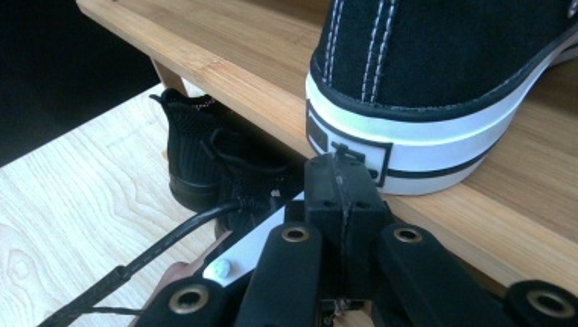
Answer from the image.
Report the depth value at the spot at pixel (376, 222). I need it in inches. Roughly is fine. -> 3
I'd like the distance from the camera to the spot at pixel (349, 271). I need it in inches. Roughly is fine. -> 3
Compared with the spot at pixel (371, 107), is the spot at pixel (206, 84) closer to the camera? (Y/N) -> N
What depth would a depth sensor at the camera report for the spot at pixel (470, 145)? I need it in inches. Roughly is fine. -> 4
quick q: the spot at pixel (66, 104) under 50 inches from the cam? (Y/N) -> Y
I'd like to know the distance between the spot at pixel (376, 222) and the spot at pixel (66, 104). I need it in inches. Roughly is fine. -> 47
